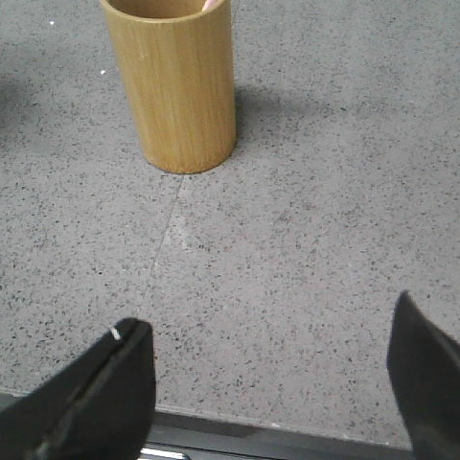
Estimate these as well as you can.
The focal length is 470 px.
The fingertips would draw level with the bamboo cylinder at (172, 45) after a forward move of 203mm.
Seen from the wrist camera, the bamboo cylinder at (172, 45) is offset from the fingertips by 57mm left.
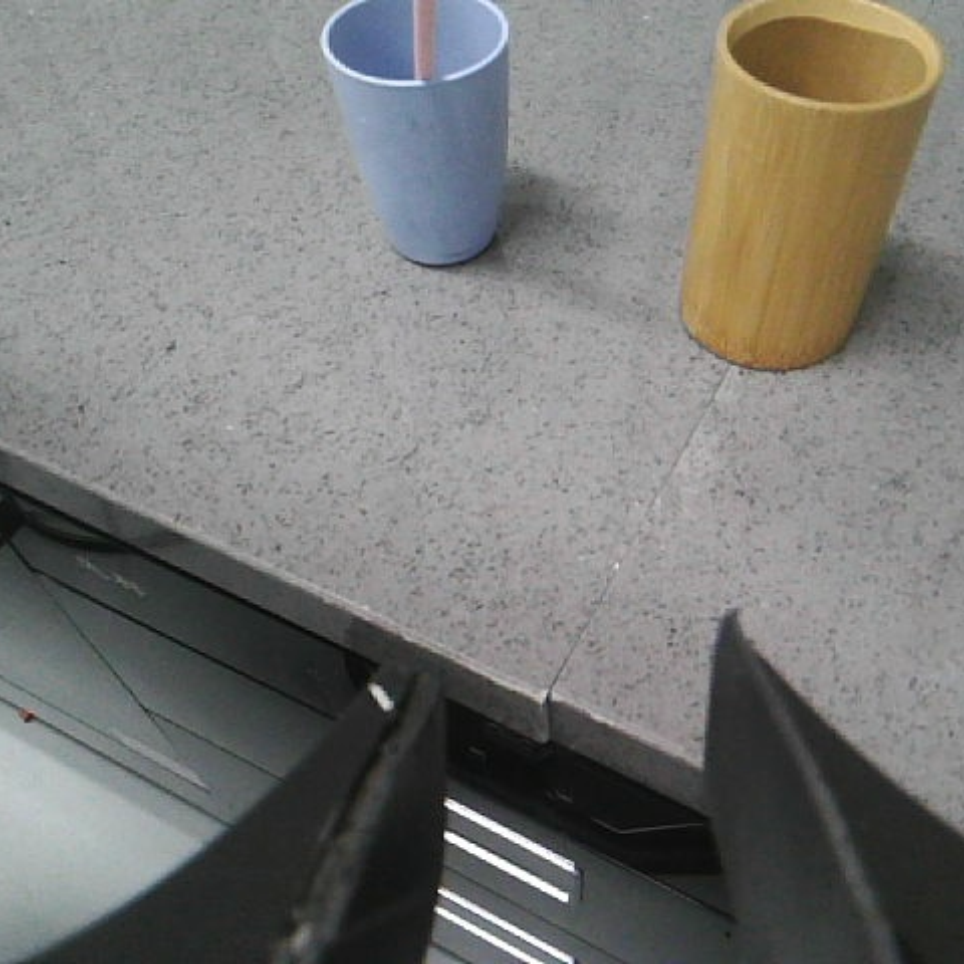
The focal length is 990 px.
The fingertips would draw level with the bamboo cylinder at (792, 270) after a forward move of 298mm.
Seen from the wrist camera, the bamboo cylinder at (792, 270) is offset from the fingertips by 90mm right.
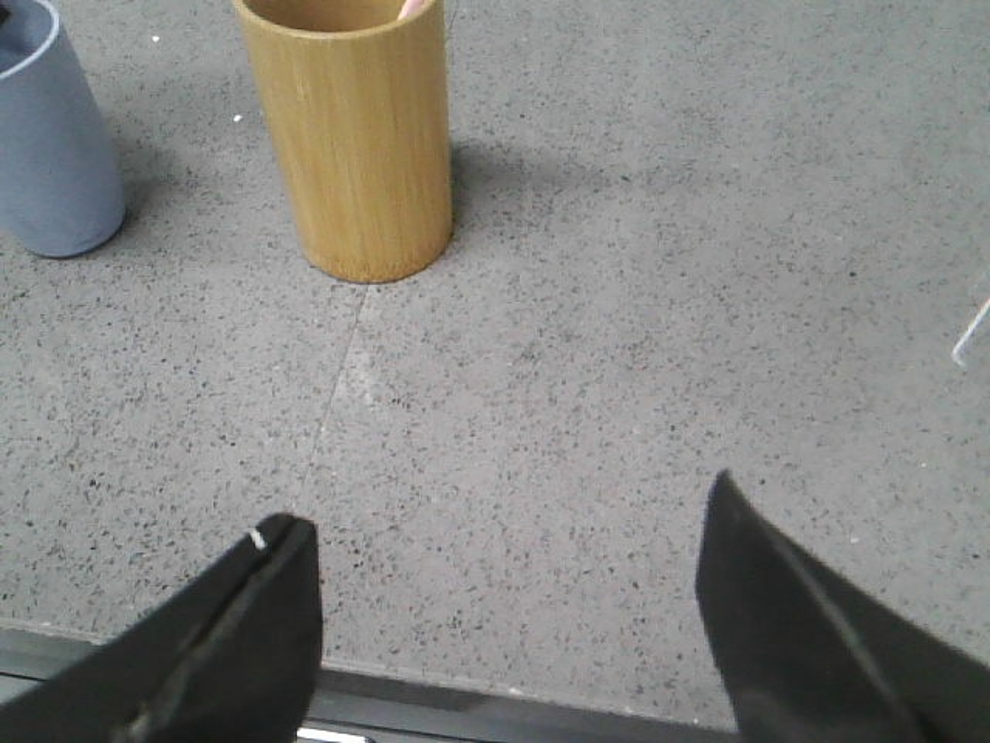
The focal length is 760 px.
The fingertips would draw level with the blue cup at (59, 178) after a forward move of 255mm.
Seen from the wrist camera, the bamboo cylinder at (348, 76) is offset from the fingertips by 57mm left.
